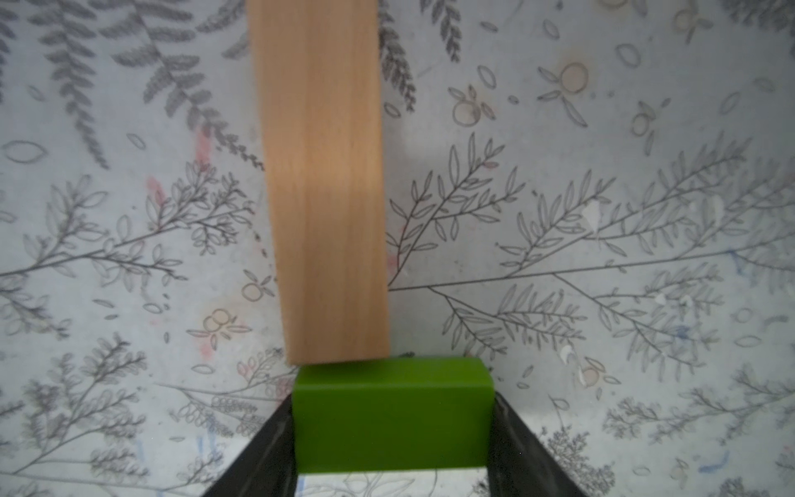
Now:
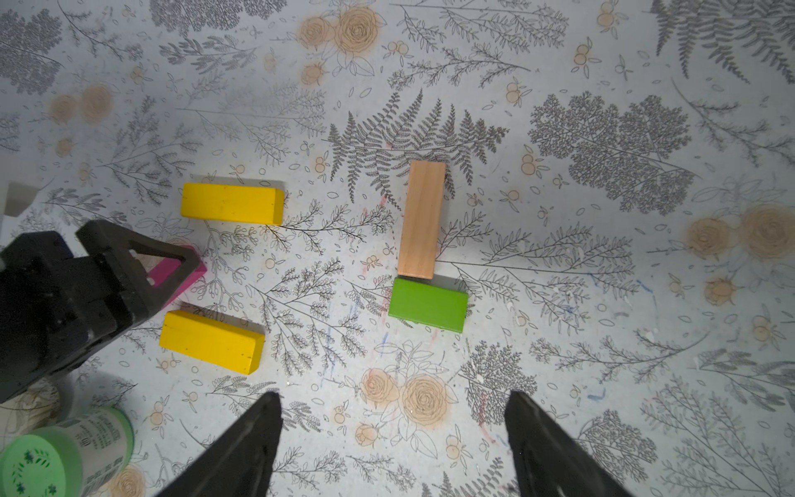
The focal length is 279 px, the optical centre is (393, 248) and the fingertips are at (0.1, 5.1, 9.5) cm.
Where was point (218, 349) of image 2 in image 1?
out of view
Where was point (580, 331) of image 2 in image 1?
[698, 368]
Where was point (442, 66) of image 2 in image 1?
out of view
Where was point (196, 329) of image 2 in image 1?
out of view
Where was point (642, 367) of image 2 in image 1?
[792, 402]
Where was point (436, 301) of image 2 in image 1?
[409, 416]
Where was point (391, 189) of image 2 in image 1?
[218, 107]
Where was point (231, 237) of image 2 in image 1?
out of view
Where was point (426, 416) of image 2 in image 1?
out of view
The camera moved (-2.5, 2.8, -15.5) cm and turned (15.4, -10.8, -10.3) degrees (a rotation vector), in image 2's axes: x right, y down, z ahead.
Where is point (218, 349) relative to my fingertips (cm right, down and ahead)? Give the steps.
Match in image 1: out of view, so can't triangulate
Estimated depth ≈ 24.1 cm
Right of the camera ≈ -15.2 cm
Down from the camera ≈ 8.2 cm
From the fingertips = (right, down, depth) − fingertips = (-15.2, 8.2, 24.1) − (0.1, 5.1, 9.5) = (-15.3, 3.1, 14.6) cm
Between the fingers? no
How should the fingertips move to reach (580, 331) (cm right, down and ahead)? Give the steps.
Match in image 1: (698, 368)
Lens distortion: small
With the camera's turn undone = (698, 368) rotated by (-15.4, 10.8, 10.3) degrees = (907, 635)
Shift in x = 907 − 580 = 327 px
Pixels from centre = 907 − 393 = 514 px
Depth = (focal length × move right − pixels from centre × move ahead) / shift = (279 × (-2.5) − 514 × (-15.5)) / 327 = (-697.5 − (-7967)) / 327 = 7269.5 / 327 = 22.2 cm
Right of the camera ≈ 14.9 cm
Down from the camera ≈ 6.2 cm
From the fingertips = (right, down, depth) − fingertips = (14.9, 6.2, 22.2) − (0.1, 5.1, 9.5) = (14.8, 1.1, 12.7) cm
Between the fingers? no
